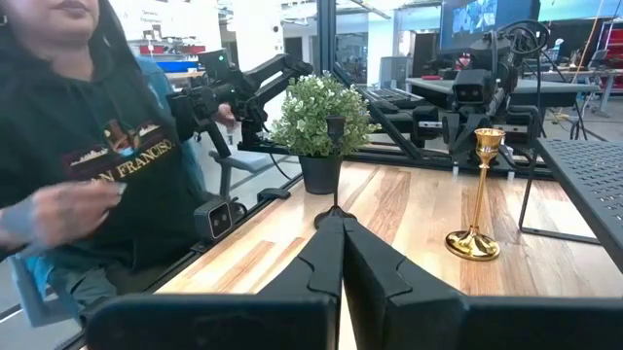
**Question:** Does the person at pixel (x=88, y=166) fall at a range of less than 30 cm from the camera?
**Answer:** no

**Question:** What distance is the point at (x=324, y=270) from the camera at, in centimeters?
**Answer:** Roughly 6.7 cm from the viewpoint.

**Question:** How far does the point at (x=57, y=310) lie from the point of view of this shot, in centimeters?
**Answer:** Roughly 32.9 cm from the viewpoint.

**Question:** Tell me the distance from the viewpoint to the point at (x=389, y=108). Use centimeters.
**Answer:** The camera is 102.7 cm from the point at (x=389, y=108).

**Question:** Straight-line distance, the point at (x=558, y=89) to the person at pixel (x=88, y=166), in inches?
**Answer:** Close to 47.6 in.

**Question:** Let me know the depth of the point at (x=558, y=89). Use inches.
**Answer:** I'd estimate 37.5 in.

